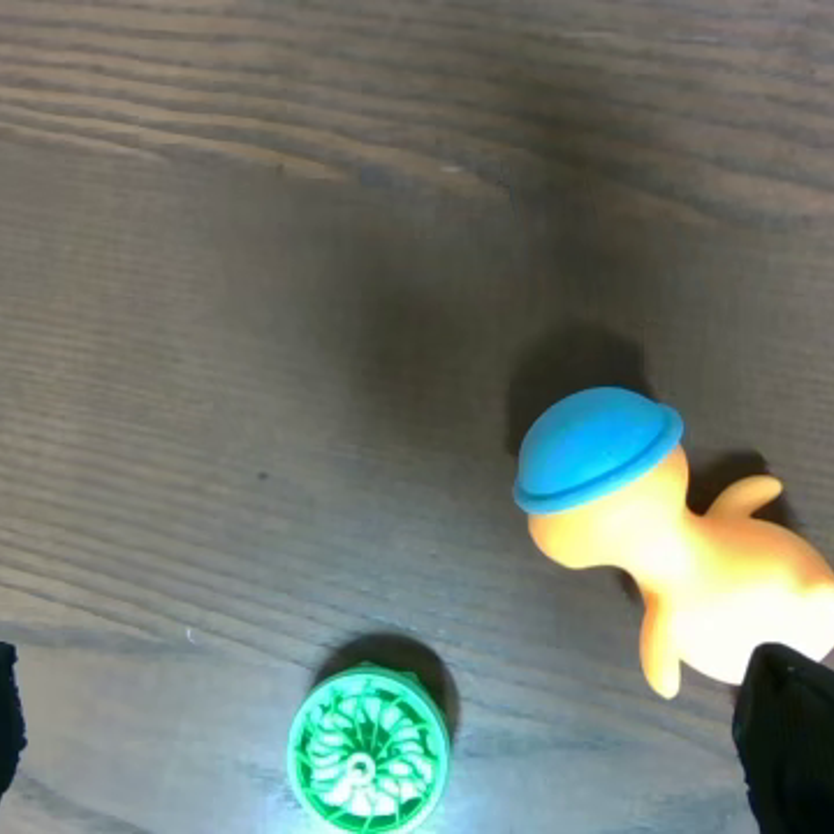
The left/right gap between the gripper fingers and the blue cap measures 67 millimeters right.
Along the camera's viewing axis, the blue cap is 213 millimeters out.
